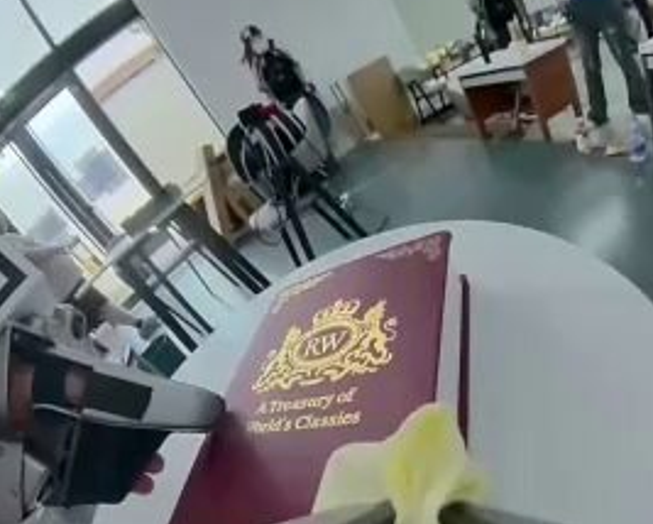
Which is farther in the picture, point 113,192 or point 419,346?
point 113,192

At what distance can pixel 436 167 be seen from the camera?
93.93 inches

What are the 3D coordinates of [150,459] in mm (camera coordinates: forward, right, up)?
(223, -122, -124)

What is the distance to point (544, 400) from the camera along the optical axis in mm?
145

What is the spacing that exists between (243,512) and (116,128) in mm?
4592

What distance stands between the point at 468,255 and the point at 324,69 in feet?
14.066

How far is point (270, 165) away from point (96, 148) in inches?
129.81

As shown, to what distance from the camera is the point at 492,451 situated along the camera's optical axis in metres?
0.140

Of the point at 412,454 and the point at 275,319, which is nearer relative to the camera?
the point at 412,454

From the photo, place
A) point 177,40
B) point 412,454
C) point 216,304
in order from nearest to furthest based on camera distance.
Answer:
1. point 412,454
2. point 216,304
3. point 177,40

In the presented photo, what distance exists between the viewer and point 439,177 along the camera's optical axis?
7.293ft

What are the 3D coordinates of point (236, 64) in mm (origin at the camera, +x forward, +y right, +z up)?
(3807, -993, 2041)

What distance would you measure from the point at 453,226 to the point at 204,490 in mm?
285

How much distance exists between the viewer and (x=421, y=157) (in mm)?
2694

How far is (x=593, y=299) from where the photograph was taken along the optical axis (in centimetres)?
17.1

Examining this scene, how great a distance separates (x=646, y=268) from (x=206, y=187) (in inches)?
134.24

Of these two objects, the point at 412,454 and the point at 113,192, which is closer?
the point at 412,454

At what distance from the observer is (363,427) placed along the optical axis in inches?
5.84

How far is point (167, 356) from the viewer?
1.822 meters

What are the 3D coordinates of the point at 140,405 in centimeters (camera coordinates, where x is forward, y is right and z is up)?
(19.3, -10.5, -7.4)

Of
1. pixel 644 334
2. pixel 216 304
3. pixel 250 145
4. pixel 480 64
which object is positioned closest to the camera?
pixel 644 334

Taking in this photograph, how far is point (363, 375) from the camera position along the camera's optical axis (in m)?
0.173

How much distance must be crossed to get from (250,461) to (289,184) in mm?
1540
